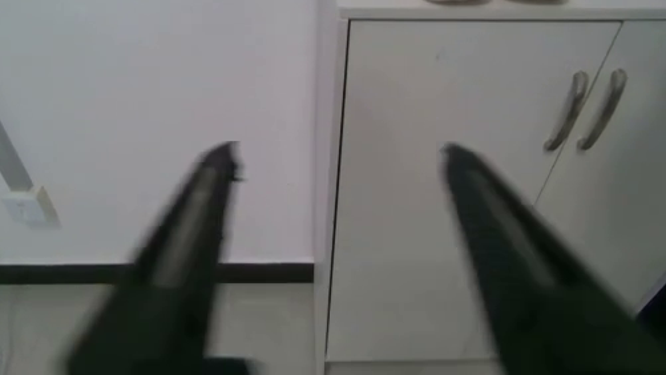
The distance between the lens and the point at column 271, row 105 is 61.5 centimetres.
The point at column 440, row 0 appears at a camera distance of 32.1 centimetres.
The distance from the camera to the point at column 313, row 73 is 58.7 centimetres.
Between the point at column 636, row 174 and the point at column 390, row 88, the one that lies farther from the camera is the point at column 636, row 174.
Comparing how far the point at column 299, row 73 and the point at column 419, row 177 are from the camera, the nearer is the point at column 419, row 177.
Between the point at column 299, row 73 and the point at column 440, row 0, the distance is 29.6 centimetres.
